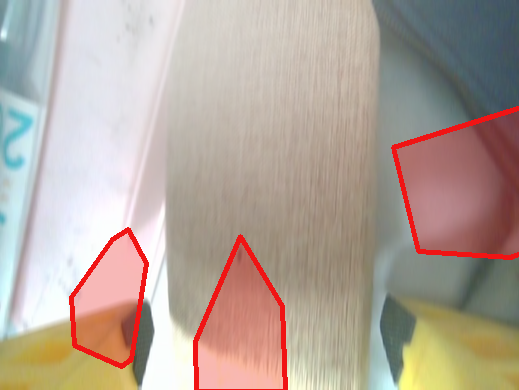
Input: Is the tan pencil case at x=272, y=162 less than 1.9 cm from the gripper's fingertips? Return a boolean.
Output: False
